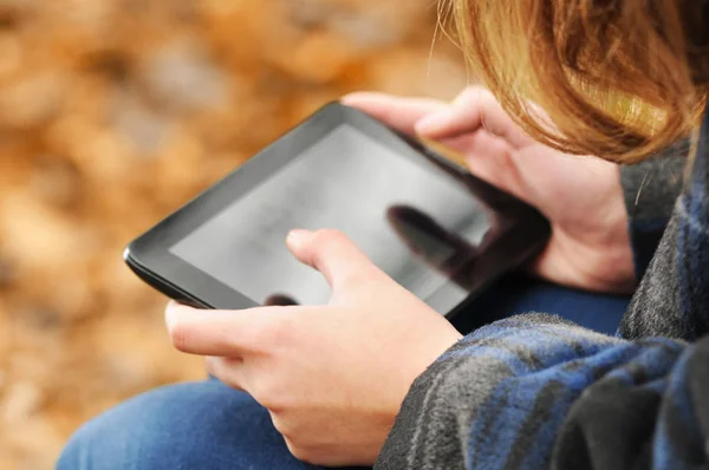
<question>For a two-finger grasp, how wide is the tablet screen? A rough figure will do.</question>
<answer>8 centimetres</answer>
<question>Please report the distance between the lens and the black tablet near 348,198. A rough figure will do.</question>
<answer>68 centimetres</answer>
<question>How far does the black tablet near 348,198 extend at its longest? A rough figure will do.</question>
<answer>20 centimetres</answer>
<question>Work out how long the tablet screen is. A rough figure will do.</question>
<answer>15 centimetres</answer>
